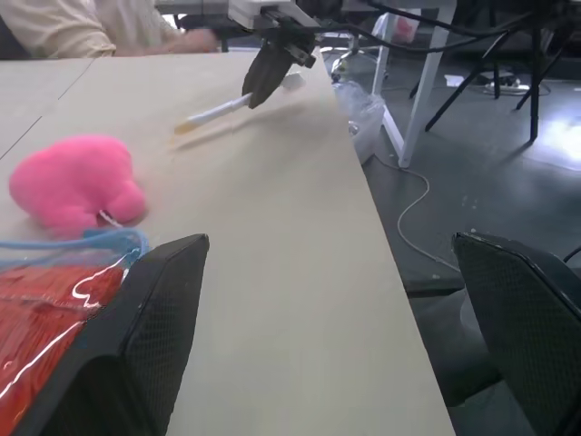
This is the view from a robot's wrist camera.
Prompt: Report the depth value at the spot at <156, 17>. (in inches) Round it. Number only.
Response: 34

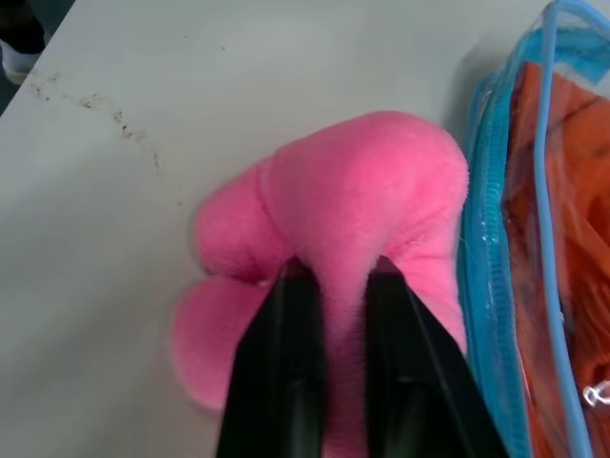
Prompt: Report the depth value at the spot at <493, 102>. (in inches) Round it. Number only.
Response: 6

